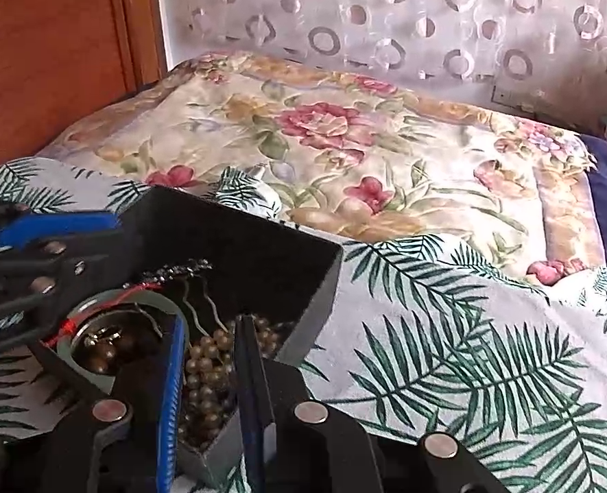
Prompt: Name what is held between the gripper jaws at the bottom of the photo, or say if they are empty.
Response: Nothing, they are empty

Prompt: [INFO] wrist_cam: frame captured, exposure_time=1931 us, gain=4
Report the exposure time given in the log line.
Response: 1931 us

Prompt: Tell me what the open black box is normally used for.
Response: It is used for holding and storing small items.

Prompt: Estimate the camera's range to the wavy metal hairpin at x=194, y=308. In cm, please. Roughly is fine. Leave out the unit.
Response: 23

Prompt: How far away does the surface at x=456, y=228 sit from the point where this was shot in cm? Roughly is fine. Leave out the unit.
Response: 76

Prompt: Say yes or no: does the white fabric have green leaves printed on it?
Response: Yes

